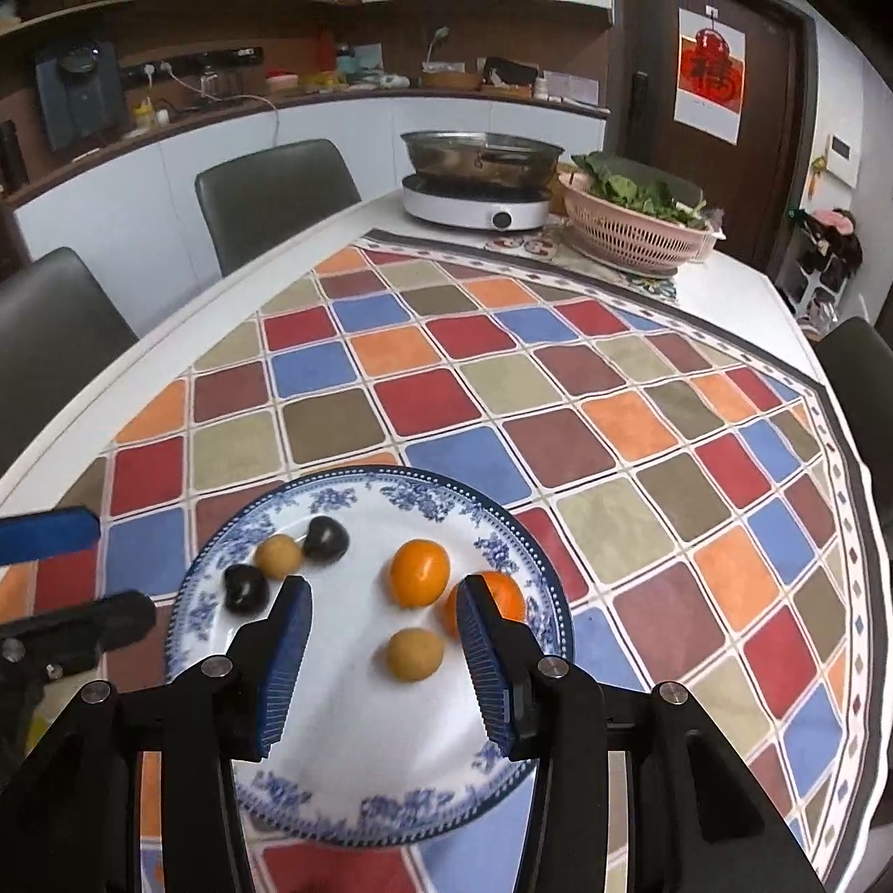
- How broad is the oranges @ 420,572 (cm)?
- About 3.2 cm.
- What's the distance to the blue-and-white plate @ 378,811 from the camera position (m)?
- About 0.148 m.
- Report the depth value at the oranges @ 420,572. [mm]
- About 208 mm.
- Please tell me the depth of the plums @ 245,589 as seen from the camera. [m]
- About 0.208 m.
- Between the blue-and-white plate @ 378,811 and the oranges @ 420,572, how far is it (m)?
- About 0.122 m.
